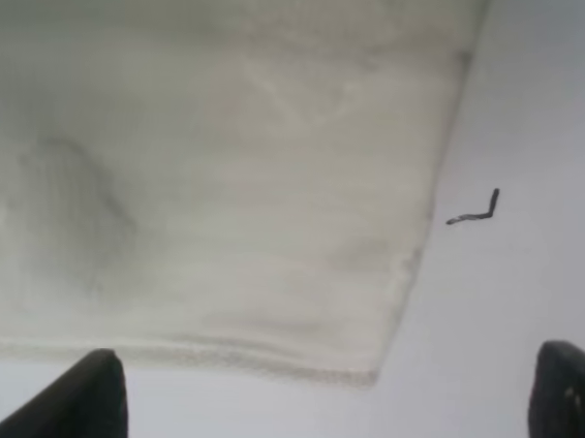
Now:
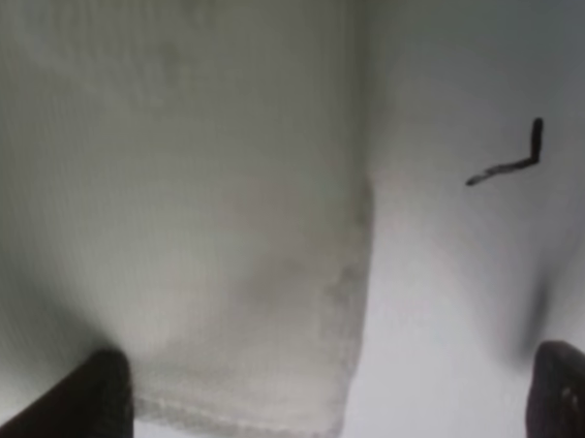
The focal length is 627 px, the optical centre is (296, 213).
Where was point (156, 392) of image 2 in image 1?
[215, 321]
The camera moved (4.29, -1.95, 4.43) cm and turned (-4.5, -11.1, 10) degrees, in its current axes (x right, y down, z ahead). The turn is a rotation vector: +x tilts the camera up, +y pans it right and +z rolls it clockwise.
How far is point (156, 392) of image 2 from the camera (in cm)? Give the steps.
Same point in image 1: (215, 321)
Lens distortion: small
Without the rotation = (215, 321) rotated by (4.5, 11.1, -10) degrees = (352, 272)
Disparity in x = 352 − 156 = 196 px
Pixels from centre = 352 − 296 = 56 px
Depth = (focal length × move right − pixels from centre × move ahead) / disparity = (627 × 4.29 − 56 × 4.43) / 196 = (2689.83 − 248.08) / 196 = 2441.75 / 196 = 12.5 cm
